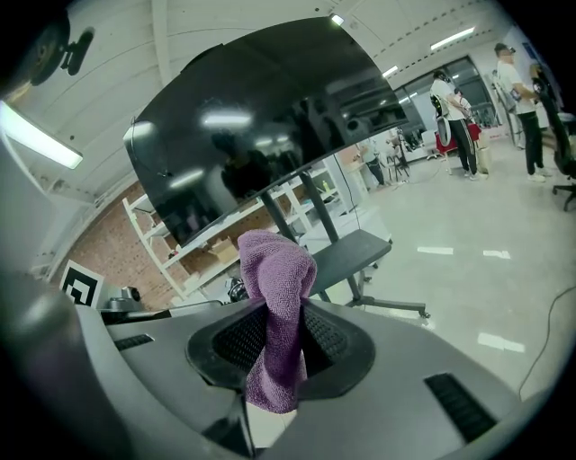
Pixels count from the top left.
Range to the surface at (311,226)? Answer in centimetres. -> About 215.2 centimetres from the camera.
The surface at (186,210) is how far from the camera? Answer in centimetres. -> 52.4 centimetres, roughly.
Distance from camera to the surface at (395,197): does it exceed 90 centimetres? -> Yes
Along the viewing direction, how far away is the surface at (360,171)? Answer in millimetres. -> It's 3215 millimetres away.
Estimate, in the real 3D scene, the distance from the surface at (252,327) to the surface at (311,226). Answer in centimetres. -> Estimated: 212.2 centimetres.
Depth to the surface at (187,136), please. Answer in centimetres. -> Roughly 42.2 centimetres from the viewpoint.
